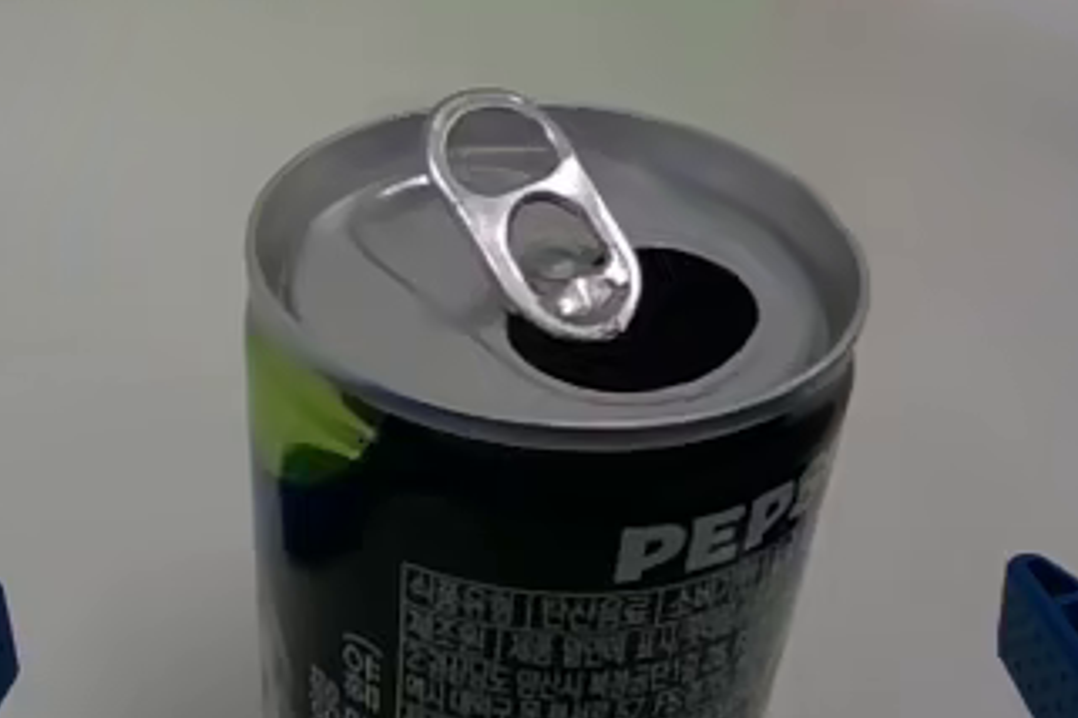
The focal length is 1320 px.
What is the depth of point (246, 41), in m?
0.408
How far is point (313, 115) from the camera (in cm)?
36.6
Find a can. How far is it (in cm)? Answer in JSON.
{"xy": [555, 632], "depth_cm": 10.1}
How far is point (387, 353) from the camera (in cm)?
10.3
